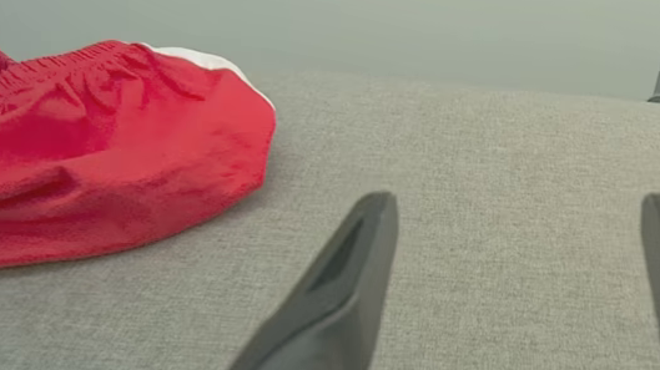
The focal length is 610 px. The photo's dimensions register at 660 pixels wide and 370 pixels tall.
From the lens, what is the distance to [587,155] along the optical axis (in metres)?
0.342

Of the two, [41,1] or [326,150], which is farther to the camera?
[41,1]

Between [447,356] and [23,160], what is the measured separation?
207mm

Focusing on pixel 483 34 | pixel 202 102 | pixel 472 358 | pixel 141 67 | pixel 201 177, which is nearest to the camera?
pixel 472 358

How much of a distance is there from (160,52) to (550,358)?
26.8 centimetres

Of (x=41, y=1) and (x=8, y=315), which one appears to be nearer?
(x=8, y=315)

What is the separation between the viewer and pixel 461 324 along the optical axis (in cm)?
24.1

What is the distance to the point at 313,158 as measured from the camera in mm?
353

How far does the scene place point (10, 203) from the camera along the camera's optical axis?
0.281 metres

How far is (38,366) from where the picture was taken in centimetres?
25.1

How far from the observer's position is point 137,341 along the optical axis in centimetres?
25.5

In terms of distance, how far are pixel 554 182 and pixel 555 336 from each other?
0.367ft

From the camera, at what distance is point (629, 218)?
0.934 feet

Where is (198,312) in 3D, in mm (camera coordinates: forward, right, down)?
(263, -49, 50)

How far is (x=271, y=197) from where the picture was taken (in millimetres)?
323

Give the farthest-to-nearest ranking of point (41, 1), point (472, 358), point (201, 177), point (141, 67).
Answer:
point (41, 1)
point (141, 67)
point (201, 177)
point (472, 358)

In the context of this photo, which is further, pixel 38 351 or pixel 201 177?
pixel 201 177

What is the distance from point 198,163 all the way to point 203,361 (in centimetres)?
9.0

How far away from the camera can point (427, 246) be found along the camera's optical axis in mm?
281

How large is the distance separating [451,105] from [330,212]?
0.149 m

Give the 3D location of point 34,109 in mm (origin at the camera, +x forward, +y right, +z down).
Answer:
(313, -128, -34)

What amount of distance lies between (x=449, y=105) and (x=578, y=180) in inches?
4.78

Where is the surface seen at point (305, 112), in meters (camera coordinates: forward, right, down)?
(0.405, -0.014, -0.046)
